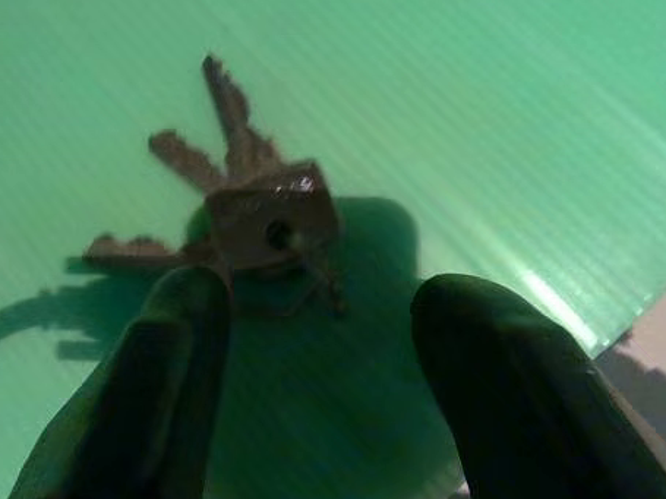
Estimate how far from the lens point <627, 51> is. Measure in mm.

about 140 mm

300 mm: is point <580, 97> farther than that from the camera? Yes or no?

no

Give me the depth of point <37, 101>. Measure in mm.

about 142 mm

Tell me how far it is between point <215, 271> and point <627, 51>. Measure in mm.

about 106 mm

